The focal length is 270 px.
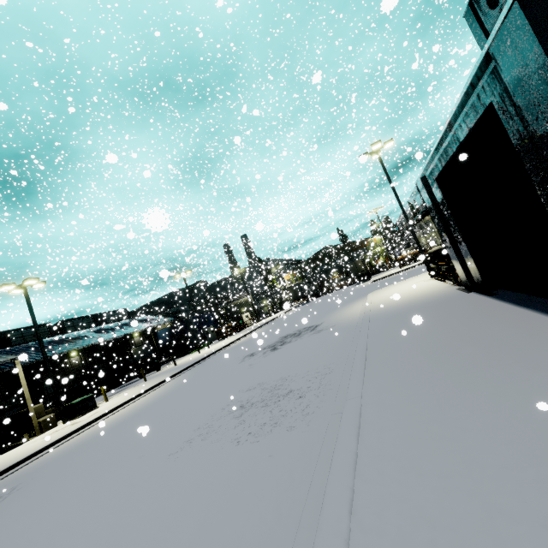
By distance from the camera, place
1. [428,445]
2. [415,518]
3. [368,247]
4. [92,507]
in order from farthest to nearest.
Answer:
1. [368,247]
2. [92,507]
3. [428,445]
4. [415,518]

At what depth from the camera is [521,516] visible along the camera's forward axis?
2258 mm

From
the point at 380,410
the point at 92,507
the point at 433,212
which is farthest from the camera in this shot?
the point at 433,212

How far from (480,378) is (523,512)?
2533mm

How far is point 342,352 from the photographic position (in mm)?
10164

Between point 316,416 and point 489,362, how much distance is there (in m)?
3.46

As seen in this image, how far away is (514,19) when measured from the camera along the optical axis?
3656 millimetres

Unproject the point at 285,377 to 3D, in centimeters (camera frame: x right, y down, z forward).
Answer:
(42, 371, 986)

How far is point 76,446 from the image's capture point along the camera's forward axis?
11.8m

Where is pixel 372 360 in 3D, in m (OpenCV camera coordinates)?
(2.62, 2.30, 7.26)

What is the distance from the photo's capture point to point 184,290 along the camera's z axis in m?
46.0

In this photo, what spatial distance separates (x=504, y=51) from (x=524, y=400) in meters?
4.95

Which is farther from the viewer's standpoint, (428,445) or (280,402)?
(280,402)

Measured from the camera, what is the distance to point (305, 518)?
10.9 ft

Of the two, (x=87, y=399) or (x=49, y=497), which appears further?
(x=87, y=399)

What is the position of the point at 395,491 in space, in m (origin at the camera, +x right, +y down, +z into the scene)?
(1.32, 2.36, 2.98)

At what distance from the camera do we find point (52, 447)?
1314 cm

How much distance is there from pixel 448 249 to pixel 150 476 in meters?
12.6

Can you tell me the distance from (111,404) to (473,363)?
2087cm

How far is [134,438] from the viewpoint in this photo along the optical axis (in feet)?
31.5

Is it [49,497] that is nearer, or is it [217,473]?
[217,473]

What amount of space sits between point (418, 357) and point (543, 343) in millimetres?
2167

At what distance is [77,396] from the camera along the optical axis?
2338 centimetres
